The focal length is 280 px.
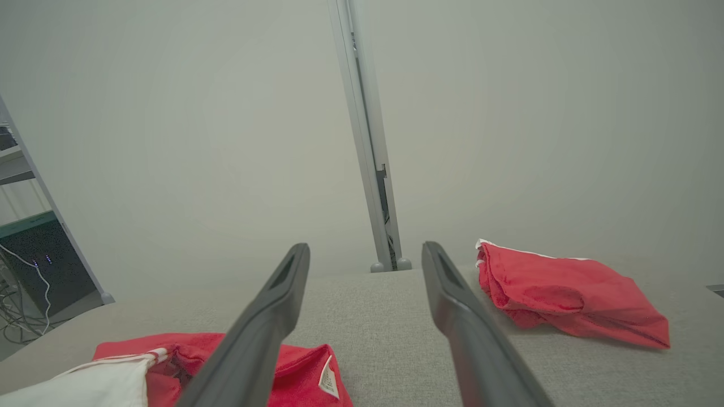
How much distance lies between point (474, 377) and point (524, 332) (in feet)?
0.86

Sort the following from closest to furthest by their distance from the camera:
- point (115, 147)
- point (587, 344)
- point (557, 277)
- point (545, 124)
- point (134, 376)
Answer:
1. point (134, 376)
2. point (587, 344)
3. point (557, 277)
4. point (545, 124)
5. point (115, 147)

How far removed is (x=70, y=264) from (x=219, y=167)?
3.914 feet

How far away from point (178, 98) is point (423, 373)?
0.78m

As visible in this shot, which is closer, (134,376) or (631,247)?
(134,376)

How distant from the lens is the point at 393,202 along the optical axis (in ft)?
2.30

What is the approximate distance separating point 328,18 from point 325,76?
0.11m

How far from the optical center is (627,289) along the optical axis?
264 mm

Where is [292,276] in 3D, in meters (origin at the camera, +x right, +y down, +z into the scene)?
(-0.022, 0.017, 0.090)

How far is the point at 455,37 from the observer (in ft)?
1.85

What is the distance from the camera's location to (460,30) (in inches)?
22.00

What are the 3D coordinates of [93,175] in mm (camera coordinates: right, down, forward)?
(-743, -140, 751)

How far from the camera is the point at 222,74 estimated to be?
63.4cm

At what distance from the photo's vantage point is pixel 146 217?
781 millimetres

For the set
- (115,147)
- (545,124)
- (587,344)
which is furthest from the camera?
(115,147)

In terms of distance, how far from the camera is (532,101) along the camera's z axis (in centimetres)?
58.1

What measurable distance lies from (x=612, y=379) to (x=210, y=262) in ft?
2.87

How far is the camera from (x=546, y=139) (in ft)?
1.97

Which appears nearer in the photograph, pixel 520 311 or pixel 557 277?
pixel 520 311

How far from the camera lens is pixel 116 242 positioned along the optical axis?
2.701 feet

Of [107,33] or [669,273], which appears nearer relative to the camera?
[669,273]

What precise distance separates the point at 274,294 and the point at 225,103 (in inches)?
28.05

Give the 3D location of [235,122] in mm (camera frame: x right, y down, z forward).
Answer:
(-303, -248, 667)
